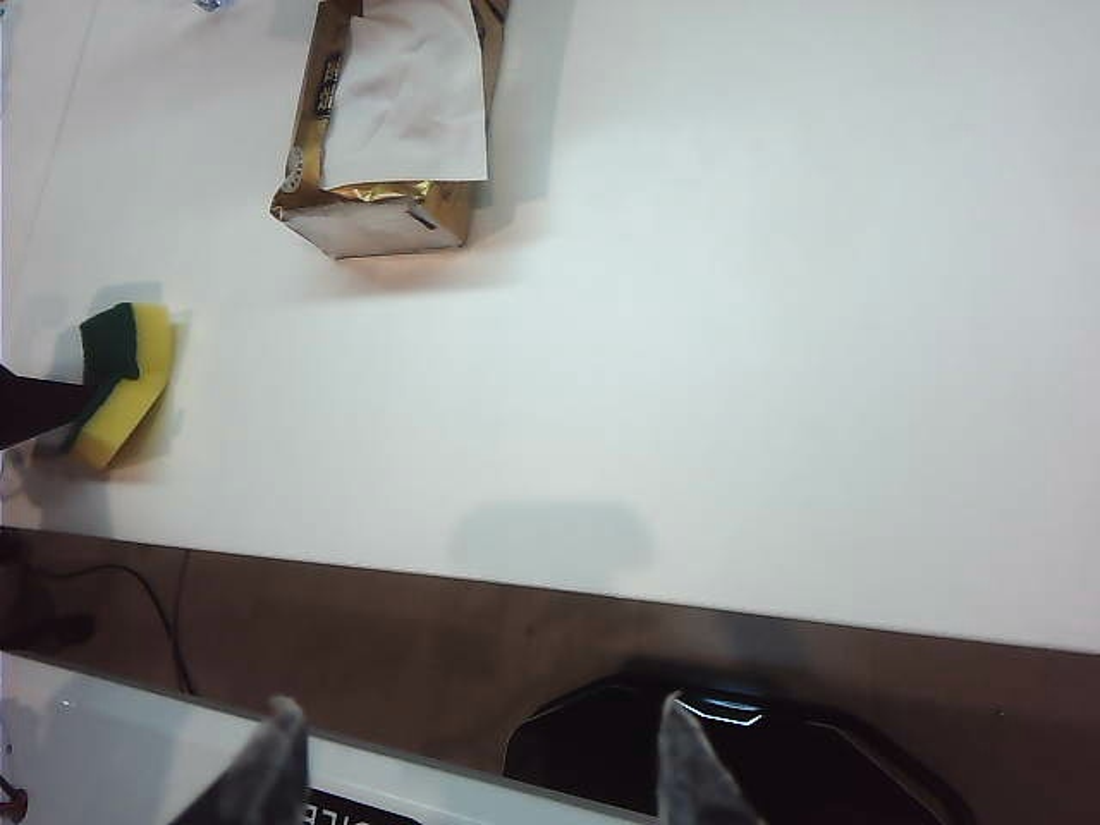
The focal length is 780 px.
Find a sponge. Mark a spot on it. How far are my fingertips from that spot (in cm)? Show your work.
Where the fingertips would meet: pixel (486, 714), depth ≈ 9.6 cm
Sponge: pixel (128, 339), depth ≈ 51.5 cm
Forward = object depth - fingertip depth = 51.5 - 9.6 = 41.9 cm
Right of the fingertips ≈ -27.4 cm
Down from the fingertips ≈ -8.3 cm
Straight-line distance = √(forward² + right² + down²) = √(41.9² + (-27.4)² + (-8.3)²) = 50.7 cm
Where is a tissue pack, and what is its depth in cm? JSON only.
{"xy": [356, 219], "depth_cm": 41.6}
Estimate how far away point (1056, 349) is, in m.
0.285
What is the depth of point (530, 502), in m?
0.371
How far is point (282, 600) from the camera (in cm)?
142.0
